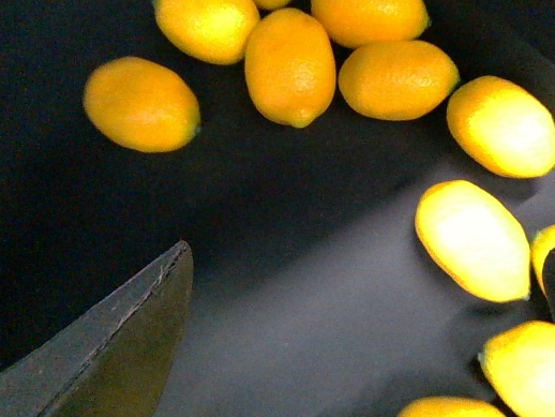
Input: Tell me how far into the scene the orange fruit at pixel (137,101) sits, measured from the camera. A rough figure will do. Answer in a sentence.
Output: Seen from the camera, the orange fruit at pixel (137,101) lies at a depth of 29 cm.
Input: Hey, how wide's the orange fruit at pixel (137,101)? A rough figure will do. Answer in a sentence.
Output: From the image, the width of the orange fruit at pixel (137,101) is estimated at 8 cm.
